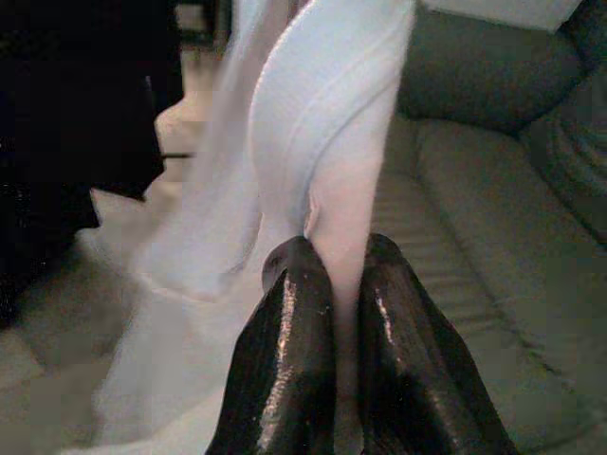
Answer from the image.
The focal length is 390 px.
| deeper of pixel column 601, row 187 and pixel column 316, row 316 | Pixel column 601, row 187 |
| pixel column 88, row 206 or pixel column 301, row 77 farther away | Pixel column 88, row 206 |
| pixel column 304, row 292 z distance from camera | 66 mm |
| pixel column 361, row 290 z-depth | 71 mm |
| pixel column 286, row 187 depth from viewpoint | 86 mm |
